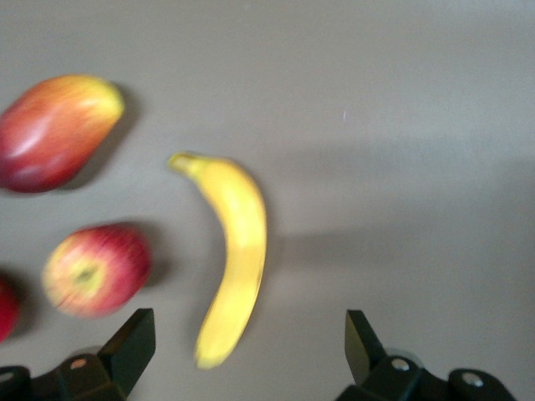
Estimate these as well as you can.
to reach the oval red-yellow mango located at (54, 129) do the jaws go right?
no

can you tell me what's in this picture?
a banana, a red and yellow mango, a red apple and part of another red, round item sit on a plain grey surface, with two black gripper fingers at the bottom.

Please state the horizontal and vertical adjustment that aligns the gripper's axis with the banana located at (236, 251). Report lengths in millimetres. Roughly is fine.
You'd go 18 mm left and 14 mm up.

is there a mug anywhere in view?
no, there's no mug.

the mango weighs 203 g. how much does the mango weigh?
the mango weighs 203 g.

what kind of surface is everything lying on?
it's a plain, smooth grey surface.

